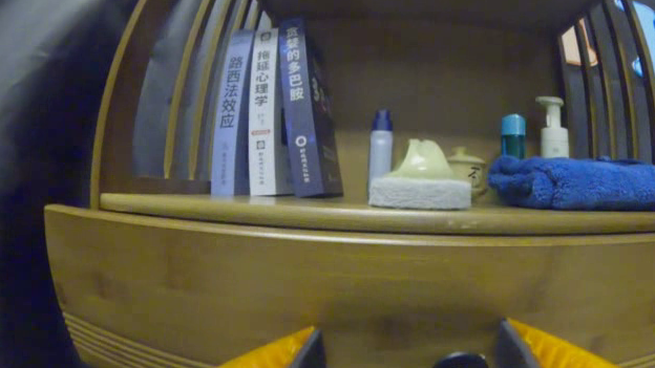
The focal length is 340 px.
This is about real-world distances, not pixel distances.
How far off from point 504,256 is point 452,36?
1.799 feet

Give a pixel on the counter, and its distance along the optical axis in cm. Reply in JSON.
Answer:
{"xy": [317, 212], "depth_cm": 19.7}

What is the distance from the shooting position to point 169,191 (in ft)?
1.092

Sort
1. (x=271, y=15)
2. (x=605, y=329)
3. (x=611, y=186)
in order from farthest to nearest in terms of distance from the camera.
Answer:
(x=271, y=15) > (x=611, y=186) > (x=605, y=329)

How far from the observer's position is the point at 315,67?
0.462 m

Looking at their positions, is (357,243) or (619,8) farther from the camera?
(619,8)

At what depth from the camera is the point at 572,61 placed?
457 mm

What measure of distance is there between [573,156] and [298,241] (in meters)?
0.500

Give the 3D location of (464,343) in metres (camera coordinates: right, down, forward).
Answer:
(0.066, 0.094, 0.147)

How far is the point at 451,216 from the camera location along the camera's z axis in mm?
185

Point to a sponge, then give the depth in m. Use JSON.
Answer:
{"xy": [420, 192], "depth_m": 0.212}

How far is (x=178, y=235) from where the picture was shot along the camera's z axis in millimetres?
176

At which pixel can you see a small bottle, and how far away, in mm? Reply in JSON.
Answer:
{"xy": [380, 144], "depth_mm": 457}

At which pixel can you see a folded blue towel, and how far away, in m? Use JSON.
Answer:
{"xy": [584, 184], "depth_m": 0.221}

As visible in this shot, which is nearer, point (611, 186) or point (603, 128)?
point (611, 186)

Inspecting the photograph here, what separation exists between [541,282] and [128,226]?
23.5 cm

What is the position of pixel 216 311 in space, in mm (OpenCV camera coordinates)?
(-65, 78, 171)

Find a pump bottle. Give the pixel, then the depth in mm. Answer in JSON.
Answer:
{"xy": [552, 127], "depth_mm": 427}

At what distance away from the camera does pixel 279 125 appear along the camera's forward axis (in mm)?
419

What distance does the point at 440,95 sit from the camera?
1.784 ft

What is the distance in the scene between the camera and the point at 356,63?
1.871 feet

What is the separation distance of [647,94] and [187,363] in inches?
20.72
